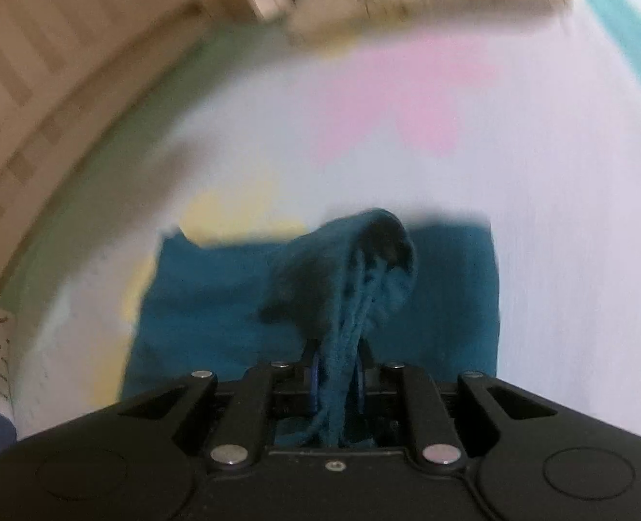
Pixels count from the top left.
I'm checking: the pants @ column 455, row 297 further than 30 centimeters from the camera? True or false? False.
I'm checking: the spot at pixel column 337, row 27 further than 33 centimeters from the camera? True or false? True.
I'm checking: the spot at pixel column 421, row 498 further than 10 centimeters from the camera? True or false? False.
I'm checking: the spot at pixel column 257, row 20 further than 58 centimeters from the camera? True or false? True.
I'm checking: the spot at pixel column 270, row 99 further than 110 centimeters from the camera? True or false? False.
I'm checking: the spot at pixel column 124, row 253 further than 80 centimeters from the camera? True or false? False.
